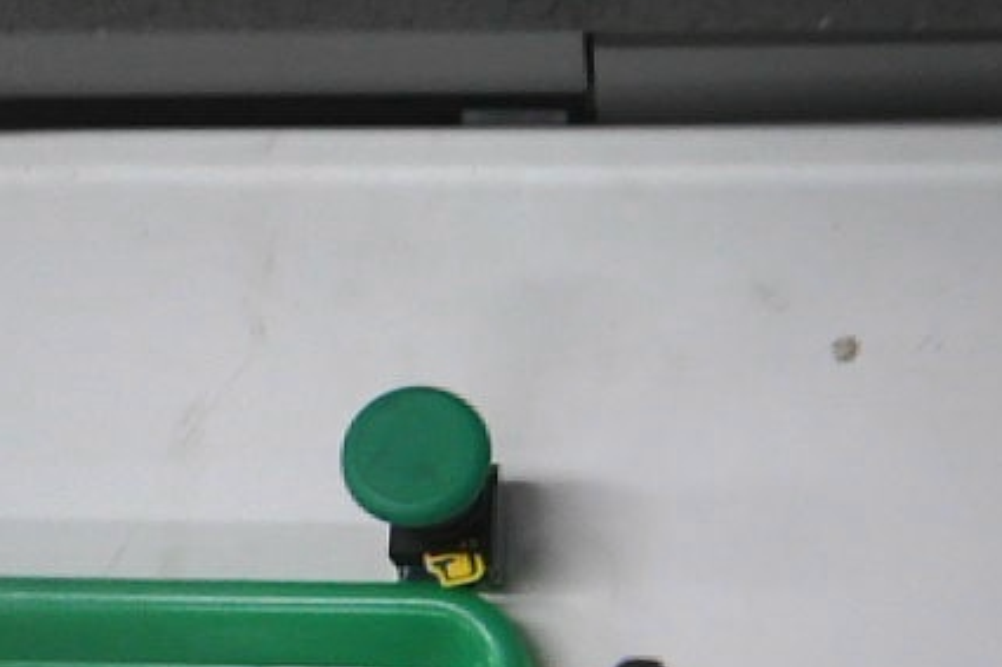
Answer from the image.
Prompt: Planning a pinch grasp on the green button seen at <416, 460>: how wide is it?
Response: 3.7 centimeters wide.

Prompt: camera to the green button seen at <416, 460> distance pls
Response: 29.2 centimeters or so.

